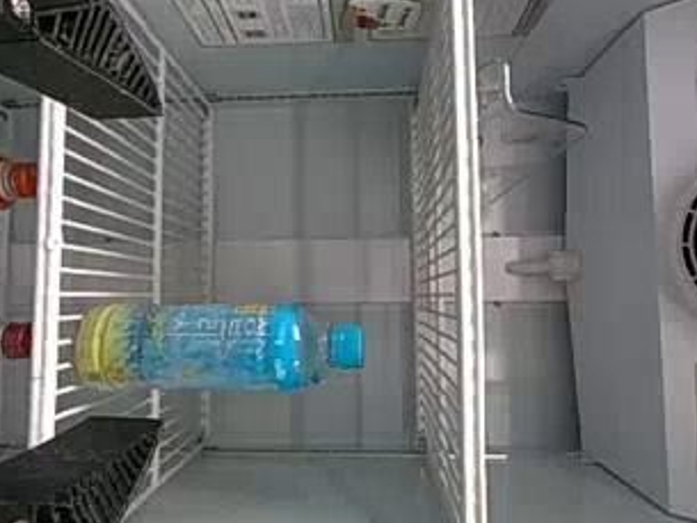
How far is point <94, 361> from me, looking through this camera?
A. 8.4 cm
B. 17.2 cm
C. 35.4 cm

C

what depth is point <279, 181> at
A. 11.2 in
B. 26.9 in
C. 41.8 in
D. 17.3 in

B

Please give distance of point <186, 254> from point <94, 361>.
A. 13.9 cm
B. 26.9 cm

B

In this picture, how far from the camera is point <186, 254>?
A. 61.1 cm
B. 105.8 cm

A

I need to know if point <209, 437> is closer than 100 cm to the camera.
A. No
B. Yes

B

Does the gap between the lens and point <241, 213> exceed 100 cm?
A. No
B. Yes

A

